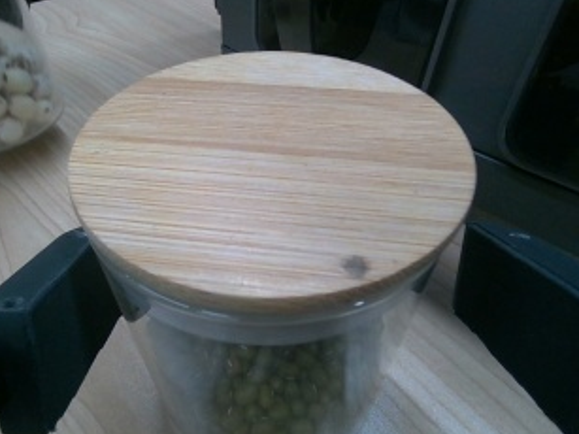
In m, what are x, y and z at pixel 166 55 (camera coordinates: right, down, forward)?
(-0.093, -0.122, 0.301)

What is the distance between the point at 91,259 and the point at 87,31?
0.34 m

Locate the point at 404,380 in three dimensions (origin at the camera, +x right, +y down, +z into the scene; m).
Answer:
(0.034, 0.049, 0.127)

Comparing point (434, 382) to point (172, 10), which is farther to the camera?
point (172, 10)

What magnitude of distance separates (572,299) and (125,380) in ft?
0.38

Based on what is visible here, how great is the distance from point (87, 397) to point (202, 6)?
1.211 ft

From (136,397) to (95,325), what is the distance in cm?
5.7

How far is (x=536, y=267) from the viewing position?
7.3 cm

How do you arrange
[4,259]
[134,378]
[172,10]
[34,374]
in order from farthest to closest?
[172,10]
[4,259]
[134,378]
[34,374]

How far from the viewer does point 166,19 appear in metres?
0.36

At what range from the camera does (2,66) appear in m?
0.17

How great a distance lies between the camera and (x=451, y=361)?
0.13 metres

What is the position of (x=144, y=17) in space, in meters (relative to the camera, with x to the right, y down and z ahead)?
(-0.132, -0.181, 0.361)

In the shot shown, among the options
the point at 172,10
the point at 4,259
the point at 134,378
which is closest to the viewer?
the point at 134,378

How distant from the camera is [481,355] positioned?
13.5 cm

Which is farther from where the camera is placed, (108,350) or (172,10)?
(172,10)

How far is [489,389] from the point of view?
12.7cm

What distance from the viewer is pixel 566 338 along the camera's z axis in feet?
0.22

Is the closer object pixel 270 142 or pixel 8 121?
pixel 270 142

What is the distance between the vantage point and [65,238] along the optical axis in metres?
0.08

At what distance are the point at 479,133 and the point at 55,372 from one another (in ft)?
0.47

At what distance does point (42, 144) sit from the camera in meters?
0.21
